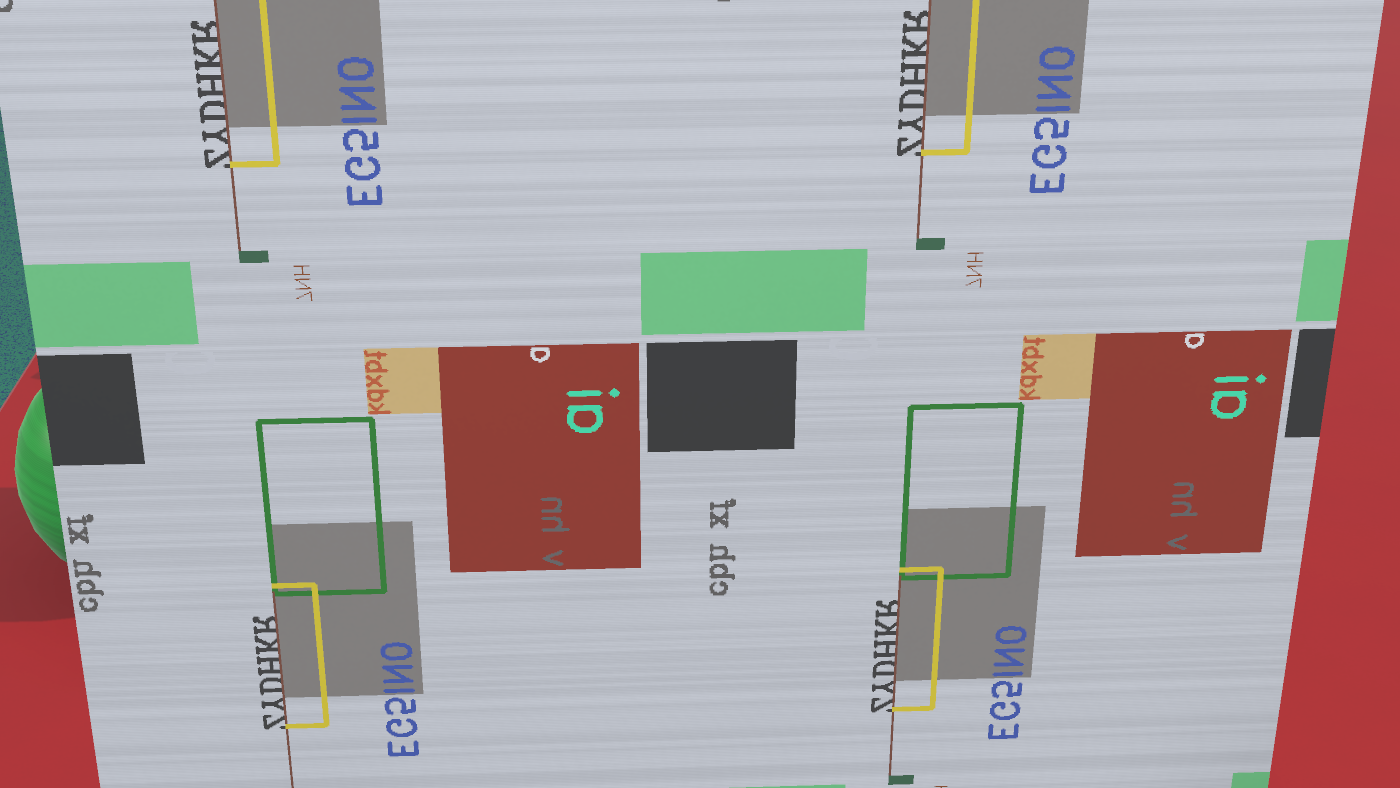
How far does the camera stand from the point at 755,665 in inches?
15.80

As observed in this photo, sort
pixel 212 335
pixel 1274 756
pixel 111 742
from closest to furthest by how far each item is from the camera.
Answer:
pixel 212 335 → pixel 111 742 → pixel 1274 756

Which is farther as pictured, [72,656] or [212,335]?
[72,656]

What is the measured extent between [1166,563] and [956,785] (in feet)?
0.181

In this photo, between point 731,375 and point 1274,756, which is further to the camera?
point 1274,756

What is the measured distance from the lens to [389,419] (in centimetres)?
37.5

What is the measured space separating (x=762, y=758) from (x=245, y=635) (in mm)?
90

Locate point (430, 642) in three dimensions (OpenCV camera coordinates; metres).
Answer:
(-0.044, 0.041, 0.396)

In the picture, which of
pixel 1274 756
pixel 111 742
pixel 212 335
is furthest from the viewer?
pixel 1274 756

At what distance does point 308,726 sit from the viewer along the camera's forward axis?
0.403 metres

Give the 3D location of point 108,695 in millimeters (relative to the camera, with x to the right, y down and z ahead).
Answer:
(-98, 50, 398)

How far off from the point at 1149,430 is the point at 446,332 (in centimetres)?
11.3

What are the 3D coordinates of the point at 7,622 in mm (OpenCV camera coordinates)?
(-185, 61, 644)

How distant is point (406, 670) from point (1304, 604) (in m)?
0.332

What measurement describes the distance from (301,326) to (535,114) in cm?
5.0

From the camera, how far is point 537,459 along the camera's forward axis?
0.380m

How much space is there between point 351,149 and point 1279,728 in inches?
13.43

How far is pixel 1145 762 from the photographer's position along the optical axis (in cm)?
41.6

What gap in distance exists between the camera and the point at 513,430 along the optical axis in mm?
377

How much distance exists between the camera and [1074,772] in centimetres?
41.6

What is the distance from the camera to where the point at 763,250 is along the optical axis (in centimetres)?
36.4

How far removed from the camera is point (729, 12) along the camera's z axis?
346mm
